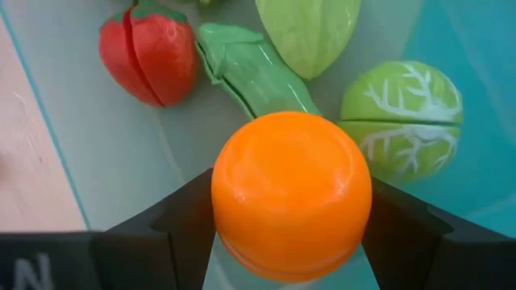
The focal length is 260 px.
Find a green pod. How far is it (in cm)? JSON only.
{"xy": [251, 72], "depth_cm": 12.1}
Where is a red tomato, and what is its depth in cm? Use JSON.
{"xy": [149, 52], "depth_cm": 11.4}
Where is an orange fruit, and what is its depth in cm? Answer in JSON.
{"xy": [291, 193], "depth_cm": 7.7}
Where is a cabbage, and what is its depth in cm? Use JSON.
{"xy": [401, 117], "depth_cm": 10.5}
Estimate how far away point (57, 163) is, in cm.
15.8
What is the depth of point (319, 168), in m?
0.080
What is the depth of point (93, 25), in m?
0.158
